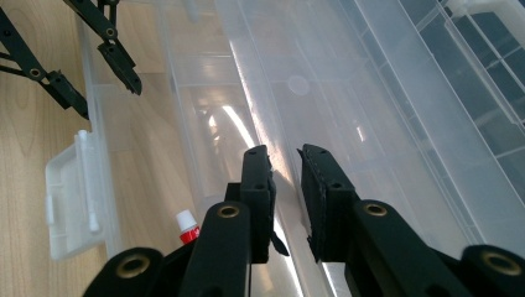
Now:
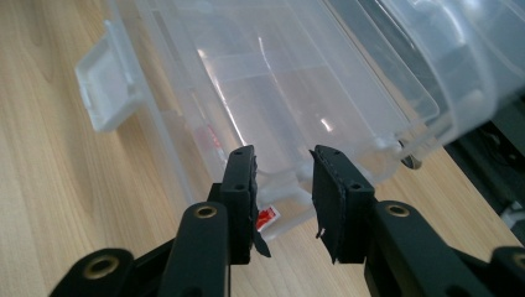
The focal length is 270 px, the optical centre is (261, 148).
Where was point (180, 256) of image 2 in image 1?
on the gripper
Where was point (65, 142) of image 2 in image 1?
[27, 239]
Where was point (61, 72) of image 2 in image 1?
[42, 143]
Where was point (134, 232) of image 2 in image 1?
out of view
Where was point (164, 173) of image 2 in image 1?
hidden
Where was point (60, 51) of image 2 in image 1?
[46, 115]
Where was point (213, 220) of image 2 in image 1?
on the gripper
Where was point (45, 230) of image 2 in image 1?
out of view
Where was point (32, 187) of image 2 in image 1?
out of view
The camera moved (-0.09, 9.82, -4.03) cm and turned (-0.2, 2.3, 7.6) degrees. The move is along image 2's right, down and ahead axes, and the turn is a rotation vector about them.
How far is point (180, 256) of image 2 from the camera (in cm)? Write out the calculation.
In image 1: it moves with the camera, so can't triangulate
Depth by eye ≈ 5.4 cm
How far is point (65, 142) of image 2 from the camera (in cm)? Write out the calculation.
In image 1: (27, 239)
Lens distortion: small
Without the rotation = (27, 239) rotated by (0.2, -2.3, -7.6) degrees = (22, 273)
Disparity in y = 273 - 142 = 131 px
Pixels from centre = 273 - 148 = 125 px
Depth = (focal length * move down - pixels from centre * move ahead) / disparity = (270 * 9.82 - 125 * (-4.03)) / 131 = (2651.4 - (-503.75)) / 131 = 3155.15 / 131 = 24.1 cm
